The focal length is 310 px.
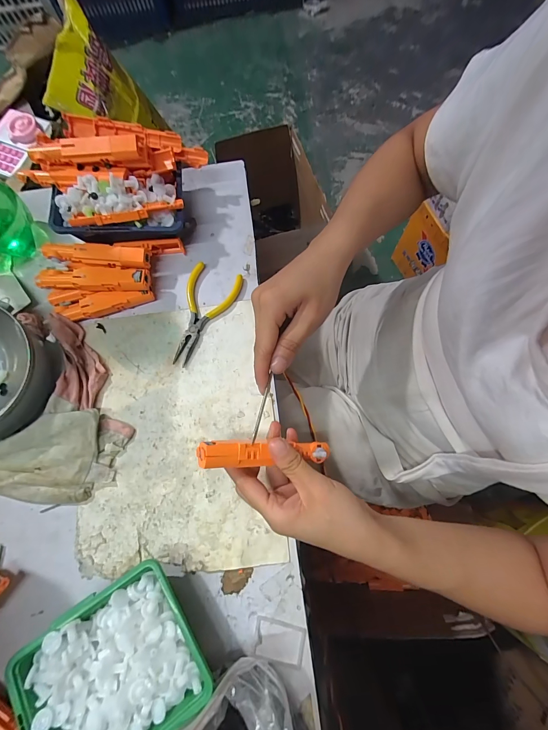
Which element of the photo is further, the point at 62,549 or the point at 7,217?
the point at 7,217

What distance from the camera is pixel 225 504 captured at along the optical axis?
31.3cm

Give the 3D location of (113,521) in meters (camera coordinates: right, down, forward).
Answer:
(-0.161, 0.158, 0.315)

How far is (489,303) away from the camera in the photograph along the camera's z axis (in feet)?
0.751

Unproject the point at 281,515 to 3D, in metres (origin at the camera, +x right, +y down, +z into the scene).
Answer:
(0.006, 0.115, 0.241)

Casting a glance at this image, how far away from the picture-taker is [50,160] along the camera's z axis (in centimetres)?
33.3

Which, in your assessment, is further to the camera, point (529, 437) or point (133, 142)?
point (133, 142)

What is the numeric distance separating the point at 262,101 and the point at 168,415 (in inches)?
54.09

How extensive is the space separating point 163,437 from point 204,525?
9.9 centimetres

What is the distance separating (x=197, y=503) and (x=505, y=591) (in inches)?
10.81

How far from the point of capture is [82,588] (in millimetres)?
300

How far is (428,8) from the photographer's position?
1269 mm

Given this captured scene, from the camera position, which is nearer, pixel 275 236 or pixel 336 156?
pixel 275 236

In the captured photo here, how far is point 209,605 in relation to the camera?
0.292 meters

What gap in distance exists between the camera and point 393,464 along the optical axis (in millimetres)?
391

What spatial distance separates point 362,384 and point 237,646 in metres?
0.304

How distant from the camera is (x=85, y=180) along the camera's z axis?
0.331 m

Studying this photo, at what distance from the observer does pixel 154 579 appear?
0.886 ft

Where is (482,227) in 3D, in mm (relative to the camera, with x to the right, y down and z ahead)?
(152, -100, 228)

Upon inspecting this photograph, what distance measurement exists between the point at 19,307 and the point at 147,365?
16.9 cm

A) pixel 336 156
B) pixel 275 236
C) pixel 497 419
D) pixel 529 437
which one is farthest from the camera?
pixel 336 156

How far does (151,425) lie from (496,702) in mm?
1035

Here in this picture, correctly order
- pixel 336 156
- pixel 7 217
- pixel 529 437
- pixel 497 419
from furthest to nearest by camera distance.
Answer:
pixel 336 156, pixel 7 217, pixel 497 419, pixel 529 437
